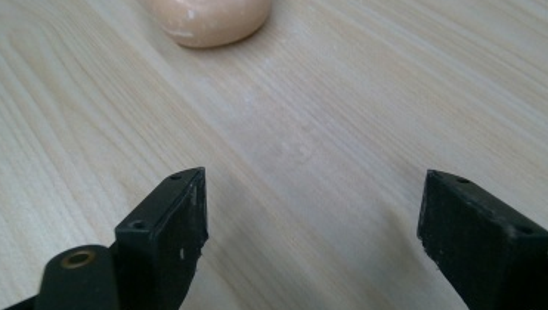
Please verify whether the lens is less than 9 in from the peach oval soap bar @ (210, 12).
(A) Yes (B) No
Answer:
A
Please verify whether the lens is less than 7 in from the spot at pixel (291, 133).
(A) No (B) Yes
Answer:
B
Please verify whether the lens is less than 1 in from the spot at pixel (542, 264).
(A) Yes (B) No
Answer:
B
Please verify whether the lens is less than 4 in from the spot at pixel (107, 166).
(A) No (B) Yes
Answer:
A
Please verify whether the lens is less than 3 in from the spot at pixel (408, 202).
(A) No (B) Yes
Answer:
A
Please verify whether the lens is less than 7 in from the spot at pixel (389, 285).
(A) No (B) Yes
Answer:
B
